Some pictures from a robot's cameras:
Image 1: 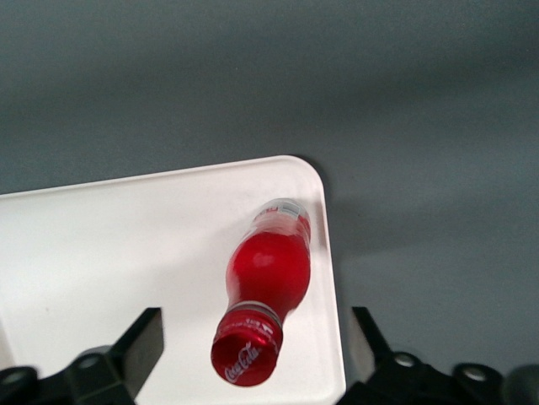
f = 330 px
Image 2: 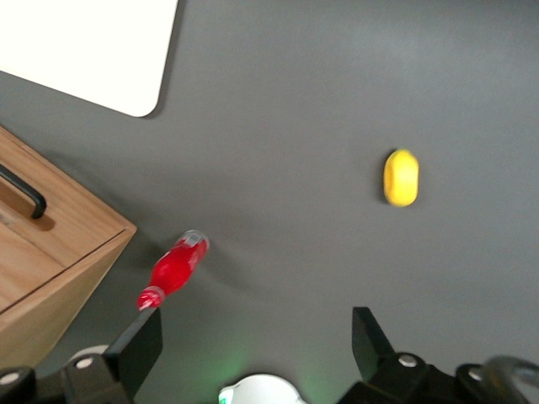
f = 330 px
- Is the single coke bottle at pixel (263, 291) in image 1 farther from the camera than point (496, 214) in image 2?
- No.
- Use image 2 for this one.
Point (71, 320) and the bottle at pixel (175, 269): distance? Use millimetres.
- Around 300mm.
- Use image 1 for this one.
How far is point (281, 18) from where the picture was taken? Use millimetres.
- Around 264mm.
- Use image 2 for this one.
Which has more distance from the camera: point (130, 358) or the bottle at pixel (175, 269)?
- The bottle at pixel (175, 269).
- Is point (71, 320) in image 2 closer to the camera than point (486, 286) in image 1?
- No.
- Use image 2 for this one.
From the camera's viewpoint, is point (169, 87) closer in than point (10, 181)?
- No.
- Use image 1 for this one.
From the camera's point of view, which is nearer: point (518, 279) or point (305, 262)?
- Point (305, 262).
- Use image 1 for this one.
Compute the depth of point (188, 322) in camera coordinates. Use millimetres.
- Around 326mm.
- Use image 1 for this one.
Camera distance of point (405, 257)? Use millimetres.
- Around 295mm.
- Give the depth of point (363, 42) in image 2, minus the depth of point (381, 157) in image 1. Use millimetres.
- 177mm.
